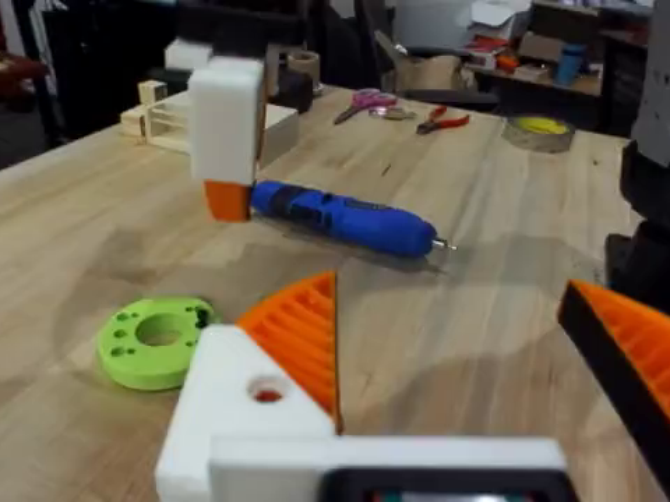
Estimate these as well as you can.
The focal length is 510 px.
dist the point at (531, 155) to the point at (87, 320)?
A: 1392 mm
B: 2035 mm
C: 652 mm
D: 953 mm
C: 652 mm
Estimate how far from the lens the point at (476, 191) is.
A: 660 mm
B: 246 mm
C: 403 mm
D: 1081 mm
A: 660 mm
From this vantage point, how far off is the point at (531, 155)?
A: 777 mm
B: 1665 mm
A: 777 mm
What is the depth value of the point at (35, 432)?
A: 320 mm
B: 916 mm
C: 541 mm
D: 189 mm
A: 320 mm
